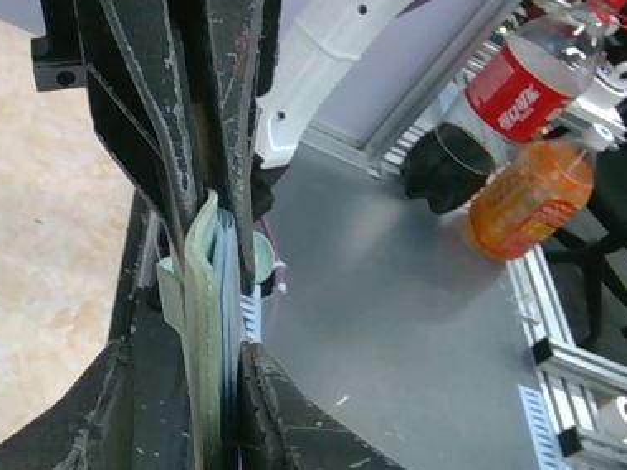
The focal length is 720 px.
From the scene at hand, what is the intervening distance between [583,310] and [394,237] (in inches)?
81.56

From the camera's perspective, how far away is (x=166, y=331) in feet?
2.076

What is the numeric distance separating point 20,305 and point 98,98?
1.350 feet

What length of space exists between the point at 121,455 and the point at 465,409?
0.723 m

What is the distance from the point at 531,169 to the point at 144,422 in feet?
2.020

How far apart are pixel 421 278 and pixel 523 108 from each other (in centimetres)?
22.9

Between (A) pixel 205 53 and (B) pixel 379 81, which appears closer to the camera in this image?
(A) pixel 205 53

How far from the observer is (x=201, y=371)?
0.126 m

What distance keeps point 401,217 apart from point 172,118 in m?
0.810

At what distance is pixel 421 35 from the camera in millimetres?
917

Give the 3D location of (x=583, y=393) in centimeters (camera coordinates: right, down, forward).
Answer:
(32.3, 19.5, 93.4)

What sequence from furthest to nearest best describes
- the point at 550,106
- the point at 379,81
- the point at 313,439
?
the point at 379,81 > the point at 550,106 > the point at 313,439

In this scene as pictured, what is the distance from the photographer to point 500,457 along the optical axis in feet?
2.534

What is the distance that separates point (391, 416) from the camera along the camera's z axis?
0.722 meters

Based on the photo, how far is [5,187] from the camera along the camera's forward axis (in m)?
0.632

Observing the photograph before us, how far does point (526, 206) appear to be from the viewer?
0.964 meters

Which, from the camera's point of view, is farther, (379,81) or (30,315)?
(379,81)

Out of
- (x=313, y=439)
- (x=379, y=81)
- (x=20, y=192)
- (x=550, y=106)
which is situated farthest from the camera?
(x=379, y=81)

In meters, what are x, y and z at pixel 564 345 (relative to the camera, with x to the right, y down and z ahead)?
(0.301, 0.136, 0.937)

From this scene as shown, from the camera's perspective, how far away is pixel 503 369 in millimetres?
877

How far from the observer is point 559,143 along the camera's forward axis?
96.7cm

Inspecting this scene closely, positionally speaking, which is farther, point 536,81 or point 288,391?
point 536,81

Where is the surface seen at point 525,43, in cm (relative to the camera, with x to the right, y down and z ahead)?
(23.7, -21.8, 88.5)
